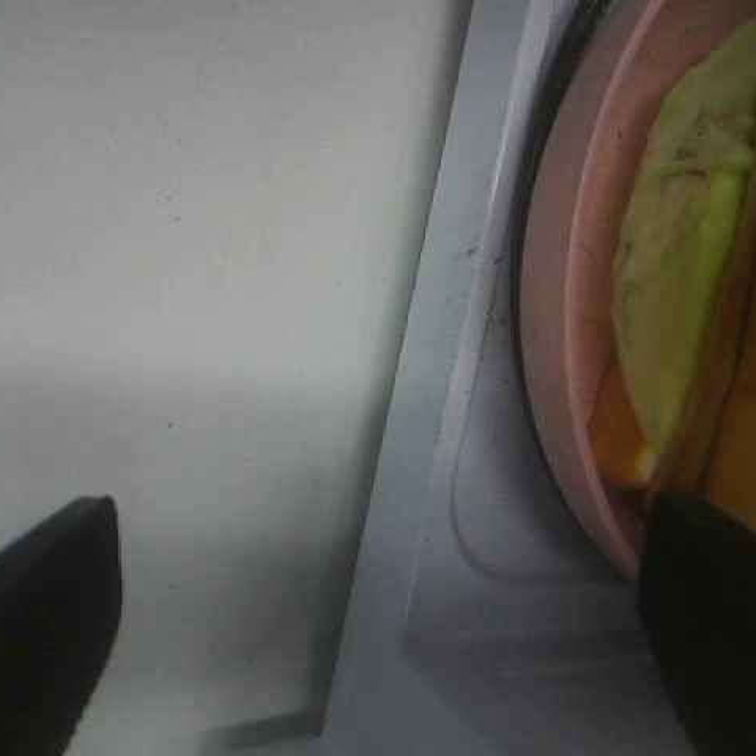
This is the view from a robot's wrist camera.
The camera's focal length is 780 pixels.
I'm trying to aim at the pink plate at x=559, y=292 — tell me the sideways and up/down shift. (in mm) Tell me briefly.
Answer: Correction is 42 mm to the right and 20 mm up.
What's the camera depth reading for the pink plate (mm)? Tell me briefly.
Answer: It's roughly 180 mm from the lens.
